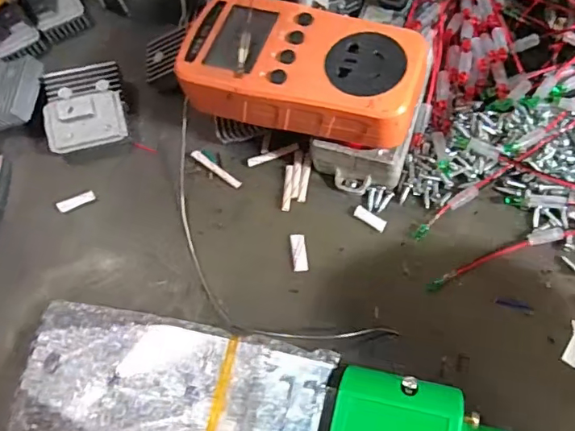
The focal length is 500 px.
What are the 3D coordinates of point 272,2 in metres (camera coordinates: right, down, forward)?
(-0.007, -0.118, 0.278)

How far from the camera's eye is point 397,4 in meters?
0.31

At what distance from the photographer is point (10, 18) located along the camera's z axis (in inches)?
14.42

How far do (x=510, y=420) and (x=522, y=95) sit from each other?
18.1 centimetres

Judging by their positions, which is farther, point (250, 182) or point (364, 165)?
point (250, 182)

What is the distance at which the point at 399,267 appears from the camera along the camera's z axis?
0.28 meters

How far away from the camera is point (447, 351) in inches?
9.97

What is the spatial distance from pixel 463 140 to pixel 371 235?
0.274 feet

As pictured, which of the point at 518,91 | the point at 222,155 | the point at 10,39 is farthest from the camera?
the point at 10,39

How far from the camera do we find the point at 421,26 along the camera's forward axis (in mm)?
296

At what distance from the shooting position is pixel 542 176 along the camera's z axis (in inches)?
11.13

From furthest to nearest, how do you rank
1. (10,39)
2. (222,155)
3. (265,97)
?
(10,39) → (222,155) → (265,97)

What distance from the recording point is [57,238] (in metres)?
0.31

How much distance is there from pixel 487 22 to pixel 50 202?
0.942ft

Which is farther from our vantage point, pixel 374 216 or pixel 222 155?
pixel 222 155

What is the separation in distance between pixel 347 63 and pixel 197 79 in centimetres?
7.9

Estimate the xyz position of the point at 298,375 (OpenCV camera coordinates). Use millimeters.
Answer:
(6, 70, 218)

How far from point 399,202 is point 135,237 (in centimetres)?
15.7

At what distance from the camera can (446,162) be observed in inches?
11.50

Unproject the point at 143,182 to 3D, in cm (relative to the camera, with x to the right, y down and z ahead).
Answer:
(-8.7, -2.0, 31.8)

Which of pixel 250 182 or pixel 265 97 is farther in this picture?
pixel 250 182

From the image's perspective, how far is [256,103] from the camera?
265mm

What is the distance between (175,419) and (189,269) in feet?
0.28
